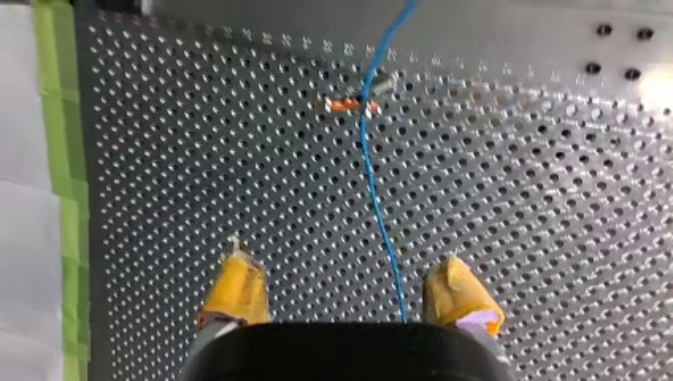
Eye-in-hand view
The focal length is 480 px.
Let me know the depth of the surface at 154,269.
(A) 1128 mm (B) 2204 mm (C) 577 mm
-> C
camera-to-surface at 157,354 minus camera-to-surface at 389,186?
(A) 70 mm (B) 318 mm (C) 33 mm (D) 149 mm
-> D
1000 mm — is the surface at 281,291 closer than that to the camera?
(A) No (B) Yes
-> B
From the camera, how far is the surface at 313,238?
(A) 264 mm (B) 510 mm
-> B
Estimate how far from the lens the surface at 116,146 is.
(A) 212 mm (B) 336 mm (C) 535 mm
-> C
